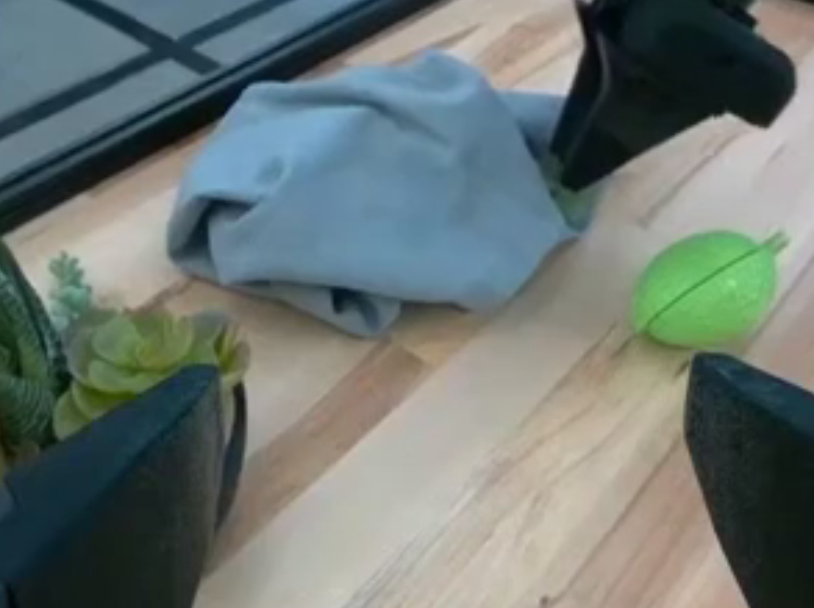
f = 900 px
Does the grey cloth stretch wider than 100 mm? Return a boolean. True
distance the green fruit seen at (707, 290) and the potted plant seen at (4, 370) Roughly 282 mm
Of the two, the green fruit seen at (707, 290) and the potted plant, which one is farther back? The green fruit
